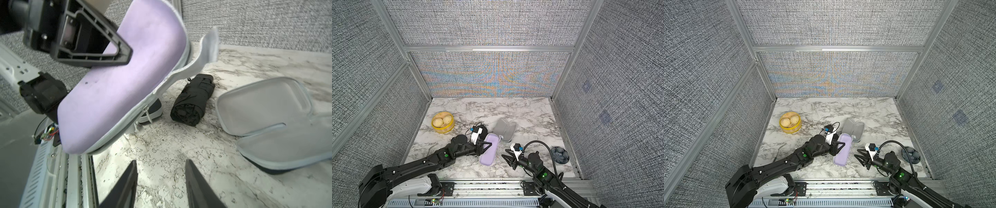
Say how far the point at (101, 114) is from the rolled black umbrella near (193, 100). roughly 202 mm
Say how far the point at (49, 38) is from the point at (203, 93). roughly 291 mm
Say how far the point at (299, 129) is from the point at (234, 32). roughly 516 mm
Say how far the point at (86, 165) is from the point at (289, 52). roughly 724 mm
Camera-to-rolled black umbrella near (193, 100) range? Maybe 266 mm.
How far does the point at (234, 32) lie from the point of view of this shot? 572 mm from the camera.
